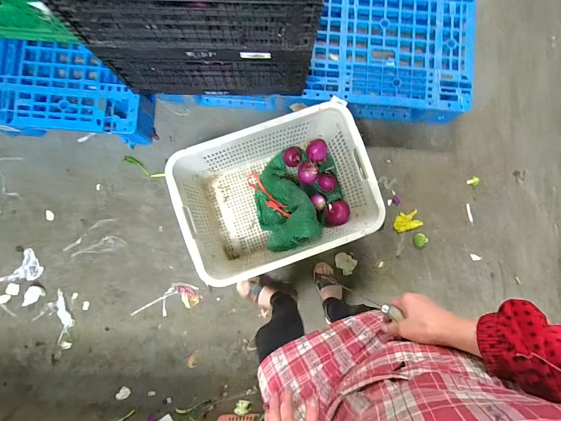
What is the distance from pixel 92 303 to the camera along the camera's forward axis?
1.093 metres

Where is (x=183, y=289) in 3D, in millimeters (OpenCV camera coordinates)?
(-368, 299, 1115)

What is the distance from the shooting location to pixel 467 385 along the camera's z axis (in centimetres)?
25.1

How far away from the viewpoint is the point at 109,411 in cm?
107.6

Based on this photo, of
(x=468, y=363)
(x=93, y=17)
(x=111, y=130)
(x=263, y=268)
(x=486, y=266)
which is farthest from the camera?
(x=486, y=266)

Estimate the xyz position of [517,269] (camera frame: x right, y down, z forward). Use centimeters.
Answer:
(92.0, 23.1, 114.8)

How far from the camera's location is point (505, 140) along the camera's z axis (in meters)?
1.176

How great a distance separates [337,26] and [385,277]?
0.944m

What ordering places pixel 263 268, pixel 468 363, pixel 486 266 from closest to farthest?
1. pixel 468 363
2. pixel 263 268
3. pixel 486 266

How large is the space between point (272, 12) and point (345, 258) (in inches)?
32.59

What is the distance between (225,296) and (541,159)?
53.21 inches

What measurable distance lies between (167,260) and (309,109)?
2.484 feet

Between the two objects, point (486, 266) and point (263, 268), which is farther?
point (486, 266)

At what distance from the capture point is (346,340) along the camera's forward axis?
0.562 m

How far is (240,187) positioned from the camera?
114.6 centimetres

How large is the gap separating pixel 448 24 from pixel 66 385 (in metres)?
1.887

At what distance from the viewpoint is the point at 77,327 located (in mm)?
1079

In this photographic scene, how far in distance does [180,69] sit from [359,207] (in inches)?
28.74

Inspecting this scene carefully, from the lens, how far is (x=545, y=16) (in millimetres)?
1187

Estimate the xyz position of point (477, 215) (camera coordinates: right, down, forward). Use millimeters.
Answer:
(766, 21, 1151)

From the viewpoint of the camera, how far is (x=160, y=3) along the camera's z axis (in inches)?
25.12

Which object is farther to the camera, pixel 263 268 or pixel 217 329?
pixel 217 329
